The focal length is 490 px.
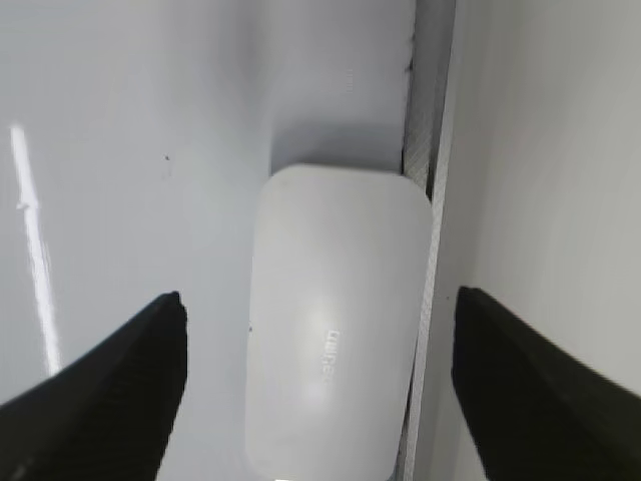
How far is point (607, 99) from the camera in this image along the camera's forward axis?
0.622ft

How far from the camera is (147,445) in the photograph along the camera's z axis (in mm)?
95

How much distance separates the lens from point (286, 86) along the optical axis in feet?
0.627

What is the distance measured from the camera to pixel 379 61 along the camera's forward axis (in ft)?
0.612

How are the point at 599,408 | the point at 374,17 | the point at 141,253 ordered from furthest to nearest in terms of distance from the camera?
the point at 141,253
the point at 374,17
the point at 599,408

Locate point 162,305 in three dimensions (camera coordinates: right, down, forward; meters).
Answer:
(-0.035, 0.018, 0.107)

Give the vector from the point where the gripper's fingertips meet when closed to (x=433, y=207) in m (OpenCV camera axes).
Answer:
(0.048, -0.031, 0.086)

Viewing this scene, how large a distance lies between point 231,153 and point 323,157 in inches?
1.46

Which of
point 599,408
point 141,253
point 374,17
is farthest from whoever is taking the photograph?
point 141,253

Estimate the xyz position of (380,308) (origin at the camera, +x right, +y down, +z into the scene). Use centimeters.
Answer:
(2.5, 3.7, 21.1)

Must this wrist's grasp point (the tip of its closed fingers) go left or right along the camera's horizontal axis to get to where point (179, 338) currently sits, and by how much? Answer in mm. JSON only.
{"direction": "left", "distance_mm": 31}

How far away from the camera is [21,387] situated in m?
0.241

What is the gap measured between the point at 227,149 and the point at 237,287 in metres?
0.061

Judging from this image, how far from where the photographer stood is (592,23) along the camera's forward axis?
0.595ft

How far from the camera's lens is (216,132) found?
0.650 feet

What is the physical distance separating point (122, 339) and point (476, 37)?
0.527 ft

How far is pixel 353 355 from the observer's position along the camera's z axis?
8.45 inches

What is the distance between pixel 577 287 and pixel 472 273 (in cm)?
4.5

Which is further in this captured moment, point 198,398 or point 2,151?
point 198,398

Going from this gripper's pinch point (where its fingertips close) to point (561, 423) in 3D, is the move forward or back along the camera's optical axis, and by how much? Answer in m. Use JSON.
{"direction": "back", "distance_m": 0.047}

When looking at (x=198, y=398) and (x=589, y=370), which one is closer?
(x=589, y=370)

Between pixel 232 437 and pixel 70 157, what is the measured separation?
15.0 centimetres

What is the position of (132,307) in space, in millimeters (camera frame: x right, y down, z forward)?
(-86, 39, 225)

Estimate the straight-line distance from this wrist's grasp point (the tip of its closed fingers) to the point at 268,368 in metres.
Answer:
0.105

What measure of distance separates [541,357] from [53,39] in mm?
199

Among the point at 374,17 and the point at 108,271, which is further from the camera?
the point at 108,271

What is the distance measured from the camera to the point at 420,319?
8.69 inches
